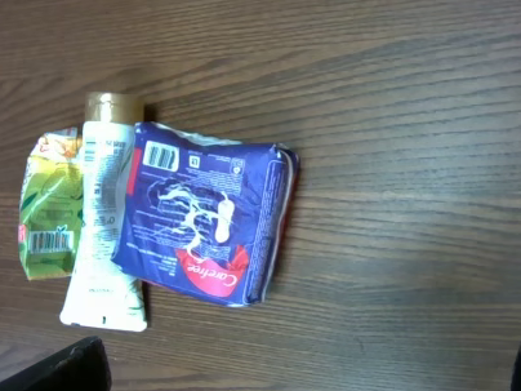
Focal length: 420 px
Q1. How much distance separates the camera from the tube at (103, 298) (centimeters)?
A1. 37.3 centimeters

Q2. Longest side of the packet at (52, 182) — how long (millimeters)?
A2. 131 millimeters

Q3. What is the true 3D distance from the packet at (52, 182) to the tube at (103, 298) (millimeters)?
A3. 112 millimeters

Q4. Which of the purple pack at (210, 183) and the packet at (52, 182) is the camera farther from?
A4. the packet

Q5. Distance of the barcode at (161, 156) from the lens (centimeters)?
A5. 32.6 centimeters

